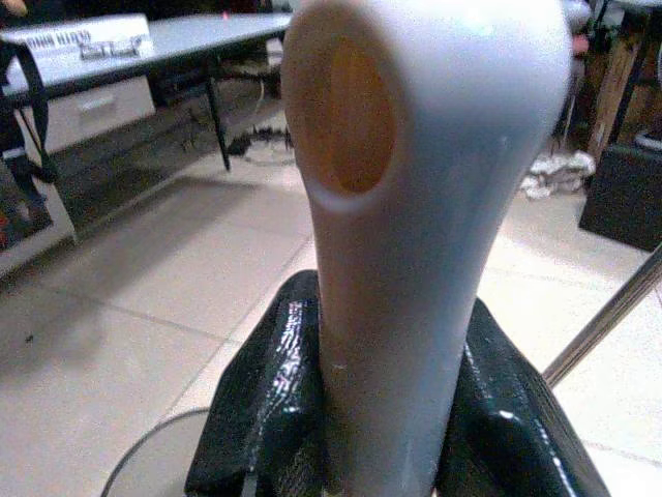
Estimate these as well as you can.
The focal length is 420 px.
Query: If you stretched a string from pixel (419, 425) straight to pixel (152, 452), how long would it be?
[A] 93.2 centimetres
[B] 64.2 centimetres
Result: [B]
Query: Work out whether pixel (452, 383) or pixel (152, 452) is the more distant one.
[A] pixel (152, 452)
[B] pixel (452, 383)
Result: [A]
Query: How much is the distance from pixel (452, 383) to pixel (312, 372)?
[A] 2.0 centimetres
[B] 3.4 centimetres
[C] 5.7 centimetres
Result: [A]
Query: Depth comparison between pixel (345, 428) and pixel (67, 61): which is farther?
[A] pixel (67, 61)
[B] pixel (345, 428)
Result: [A]
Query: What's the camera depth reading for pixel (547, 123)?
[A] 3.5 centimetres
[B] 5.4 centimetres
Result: [B]
